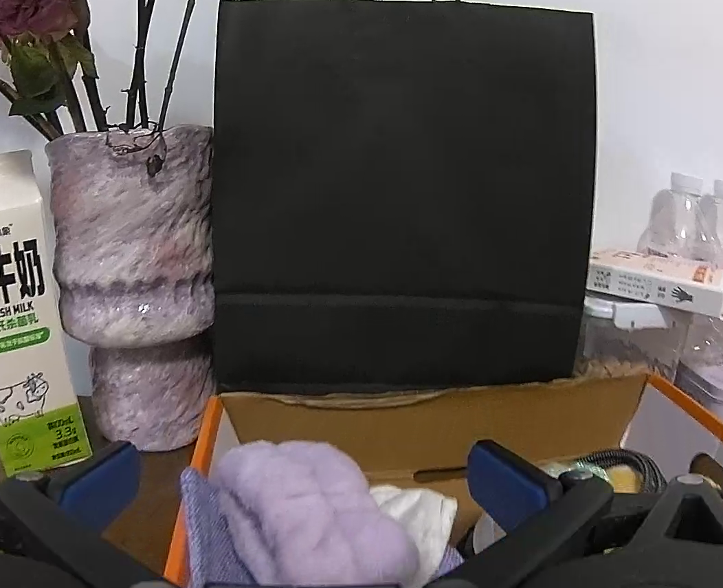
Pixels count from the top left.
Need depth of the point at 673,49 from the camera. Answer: Approximately 39.4cm
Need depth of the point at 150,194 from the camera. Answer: Approximately 30.0cm
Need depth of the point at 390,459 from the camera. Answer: Approximately 33.8cm
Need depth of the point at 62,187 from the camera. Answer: Approximately 29.3cm
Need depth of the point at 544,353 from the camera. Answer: Approximately 34.2cm
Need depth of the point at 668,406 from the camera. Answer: Approximately 32.5cm
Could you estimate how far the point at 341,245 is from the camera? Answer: Approximately 32.6cm
